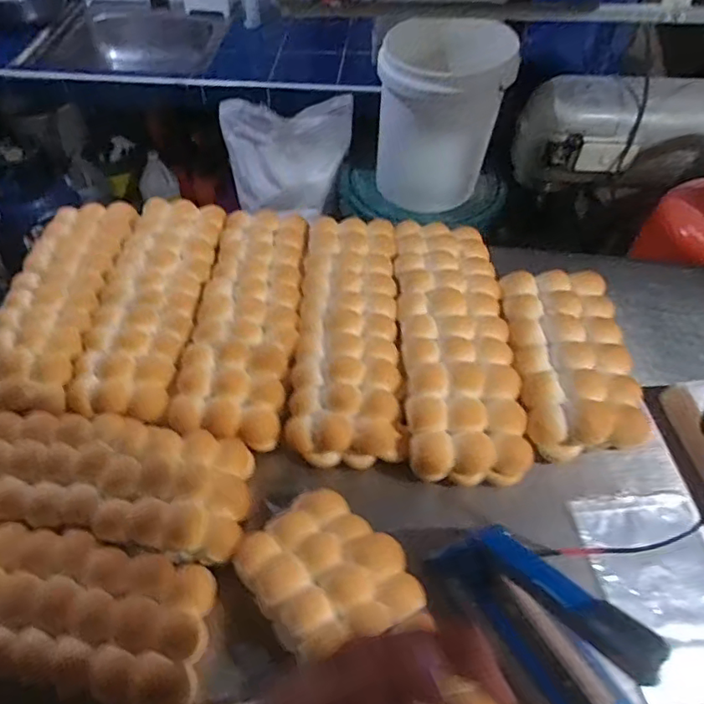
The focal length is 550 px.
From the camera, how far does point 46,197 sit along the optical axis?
1809 millimetres

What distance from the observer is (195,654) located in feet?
1.713

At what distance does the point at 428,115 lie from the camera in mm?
1390

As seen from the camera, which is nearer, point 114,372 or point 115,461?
point 115,461

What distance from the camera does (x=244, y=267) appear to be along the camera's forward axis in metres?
0.805

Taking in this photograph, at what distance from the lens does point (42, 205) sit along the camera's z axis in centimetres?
181.2

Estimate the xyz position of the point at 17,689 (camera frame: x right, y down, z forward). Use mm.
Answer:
(-323, 326, 475)

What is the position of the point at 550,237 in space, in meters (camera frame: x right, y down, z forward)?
(0.566, -0.336, 1.742)

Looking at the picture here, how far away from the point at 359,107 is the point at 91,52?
1074mm

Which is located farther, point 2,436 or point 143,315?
point 143,315

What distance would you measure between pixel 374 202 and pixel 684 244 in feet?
2.308

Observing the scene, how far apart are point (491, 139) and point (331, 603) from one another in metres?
1.268

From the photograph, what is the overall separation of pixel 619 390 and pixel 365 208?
3.199ft

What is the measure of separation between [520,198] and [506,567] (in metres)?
1.319

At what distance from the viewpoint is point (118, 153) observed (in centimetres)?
197.6

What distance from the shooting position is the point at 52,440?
604 millimetres

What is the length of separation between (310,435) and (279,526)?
115 millimetres

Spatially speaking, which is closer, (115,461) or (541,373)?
(115,461)

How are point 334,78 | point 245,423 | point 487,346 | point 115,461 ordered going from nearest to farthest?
1. point 115,461
2. point 245,423
3. point 487,346
4. point 334,78

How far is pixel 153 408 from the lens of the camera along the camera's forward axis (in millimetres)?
673

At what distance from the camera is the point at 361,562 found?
0.558 metres

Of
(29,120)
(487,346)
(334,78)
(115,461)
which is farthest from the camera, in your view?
(29,120)

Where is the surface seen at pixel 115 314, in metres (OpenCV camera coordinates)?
(-0.339, -0.052, 0.733)
